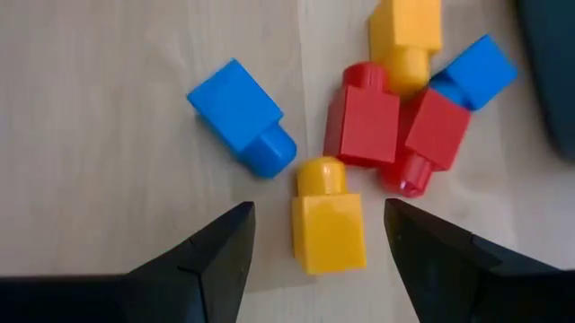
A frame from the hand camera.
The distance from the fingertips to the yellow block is 3.5 centimetres.
